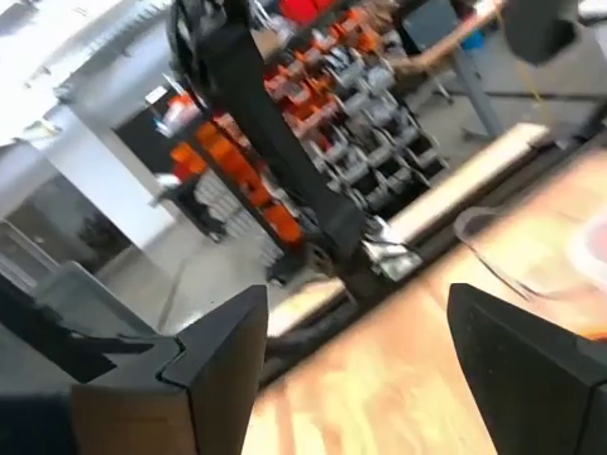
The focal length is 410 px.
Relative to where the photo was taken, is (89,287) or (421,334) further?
(89,287)

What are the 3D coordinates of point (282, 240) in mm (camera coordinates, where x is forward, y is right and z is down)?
(2741, -137, 89)

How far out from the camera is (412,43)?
6.631ft

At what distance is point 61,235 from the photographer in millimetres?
4977

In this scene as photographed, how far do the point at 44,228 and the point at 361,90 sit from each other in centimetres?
446.3

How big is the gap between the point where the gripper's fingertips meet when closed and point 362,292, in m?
0.489

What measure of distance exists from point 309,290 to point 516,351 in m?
0.663

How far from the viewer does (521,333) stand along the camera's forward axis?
7.3 cm

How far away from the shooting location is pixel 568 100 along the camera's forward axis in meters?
2.293

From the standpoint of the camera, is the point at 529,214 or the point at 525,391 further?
the point at 529,214

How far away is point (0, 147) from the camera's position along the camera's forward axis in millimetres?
4601

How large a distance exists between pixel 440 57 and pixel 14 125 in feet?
15.336

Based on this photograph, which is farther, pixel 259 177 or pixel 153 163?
pixel 153 163

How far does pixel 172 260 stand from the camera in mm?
5078

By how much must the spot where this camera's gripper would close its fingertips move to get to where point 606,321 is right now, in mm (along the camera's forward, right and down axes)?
(246, 258, 65)

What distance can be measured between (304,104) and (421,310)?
1.773m

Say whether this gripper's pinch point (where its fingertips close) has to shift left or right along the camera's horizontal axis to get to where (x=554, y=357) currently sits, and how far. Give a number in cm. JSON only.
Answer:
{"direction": "right", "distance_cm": 2.6}

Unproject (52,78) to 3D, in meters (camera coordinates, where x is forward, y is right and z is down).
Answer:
(4.458, -2.707, -1.605)

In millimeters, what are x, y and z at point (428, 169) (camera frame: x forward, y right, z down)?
(2256, 696, -321)

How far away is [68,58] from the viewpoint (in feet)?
14.564

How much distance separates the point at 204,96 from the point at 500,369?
1.415ft

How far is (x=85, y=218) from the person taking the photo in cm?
497.1

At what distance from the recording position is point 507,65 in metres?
3.342

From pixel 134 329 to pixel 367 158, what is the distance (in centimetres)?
148.5

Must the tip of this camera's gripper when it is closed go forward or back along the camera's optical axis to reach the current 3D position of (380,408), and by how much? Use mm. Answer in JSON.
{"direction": "forward", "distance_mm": 334}

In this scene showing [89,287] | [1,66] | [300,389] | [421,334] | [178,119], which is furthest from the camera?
[1,66]

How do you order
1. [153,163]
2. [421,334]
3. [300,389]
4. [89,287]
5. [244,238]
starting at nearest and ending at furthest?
[421,334] → [300,389] → [89,287] → [244,238] → [153,163]
